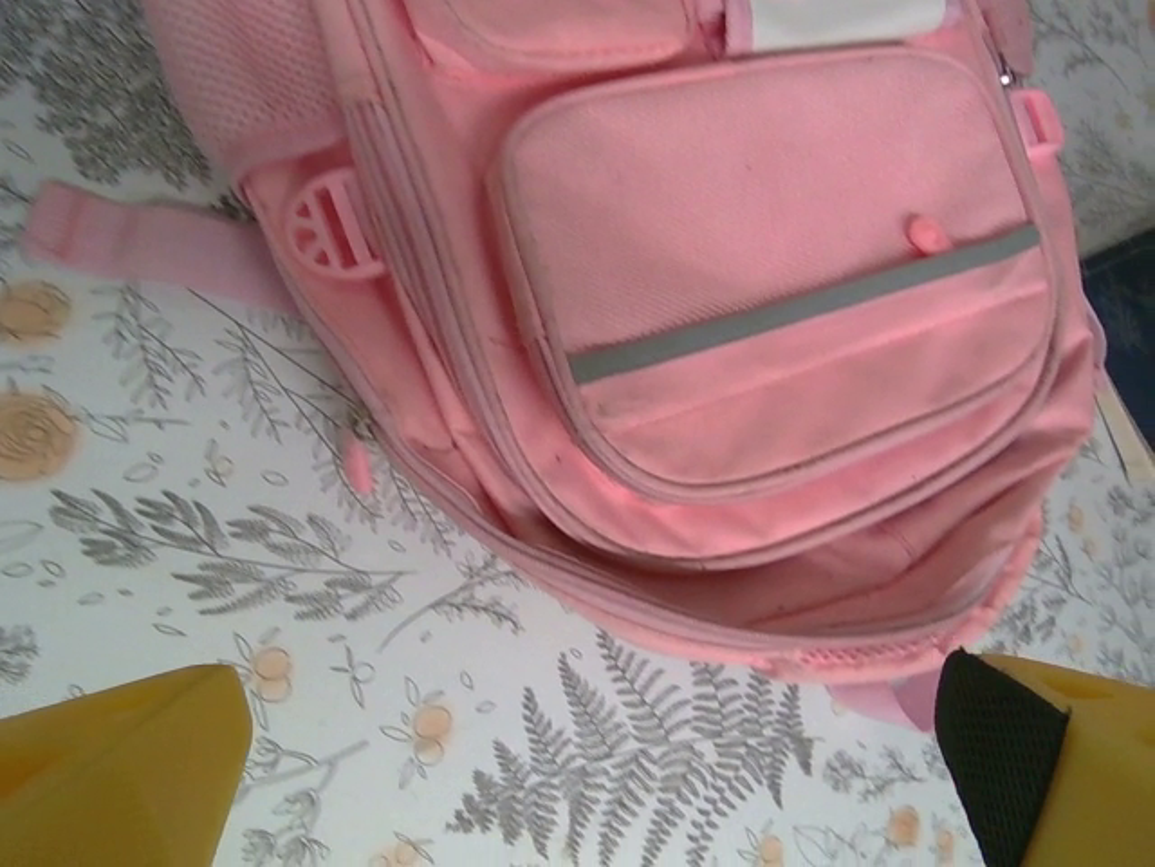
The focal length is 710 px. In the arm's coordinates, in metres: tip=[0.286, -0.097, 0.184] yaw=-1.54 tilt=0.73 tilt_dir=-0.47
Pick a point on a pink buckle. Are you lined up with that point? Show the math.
Pink buckle: at (322, 224)
Spot straight below the gripper: (405, 608)
Error right in the image ≈ -0.035 m
Error up in the image ≈ 0.117 m
Image right, in the arm's axes = (cos(yaw), sin(yaw)) = (cos(-1.54), sin(-1.54)) = (0.031, -1.000)
Image up, in the arm's axes = (-sin(yaw), cos(yaw)) = (1.000, 0.031)
Move = error right × image right + error up × image up = -0.035 × (0.031, -1.000) + 0.117 × (1.000, 0.031) = (0.116, 0.039) m
Goal = tip + move = (0.286, -0.097) + (0.116, 0.039) = (0.402, -0.058) m
Length of the move = √(0.116² + 0.039²) = 0.122 m
Lined up (within 0.02 m)? 0.122 ≥ 0.02, so no
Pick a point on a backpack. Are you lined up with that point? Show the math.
Backpack: at (692, 289)
Spot straight below the gripper: (405, 608)
Error right in the image ≈ 0.081 m
Error up in the image ≈ 0.105 m
Image right, in the arm's axes = (cos(yaw), sin(yaw)) = (cos(-1.54), sin(-1.54)) = (0.031, -1.000)
Image up, in the arm's axes = (-sin(yaw), cos(yaw)) = (1.000, 0.031)
Move = error right × image right + error up × image up = 0.081 × (0.031, -1.000) + 0.105 × (1.000, 0.031) = (0.108, -0.078) m
Goal = tip + move = (0.286, -0.097) + (0.108, -0.078) = (0.394, -0.175) m
Length of the move = √(0.108² + (-0.078)²) = 0.133 m
Lined up (within 0.02 m)? 0.133 ≥ 0.02, so no
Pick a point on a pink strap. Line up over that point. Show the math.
Pink strap: at (78, 230)
Spot straight below the gripper: (405, 608)
Error right in the image ≈ -0.108 m
Error up in the image ≈ 0.121 m
Image right, in the arm's axes = (cos(yaw), sin(yaw)) = (cos(-1.54), sin(-1.54)) = (0.031, -1.000)
Image up, in the arm's axes = (-sin(yaw), cos(yaw)) = (1.000, 0.031)
Move = error right × image right + error up × image up = -0.108 × (0.031, -1.000) + 0.121 × (1.000, 0.031) = (0.118, 0.112) m
Goal = tip + move = (0.286, -0.097) + (0.118, 0.112) = (0.404, 0.015) m
Length of the move = √(0.118² + 0.112²) = 0.163 m
Lined up already (within 0.02 m)? 0.163 ≥ 0.02, so no
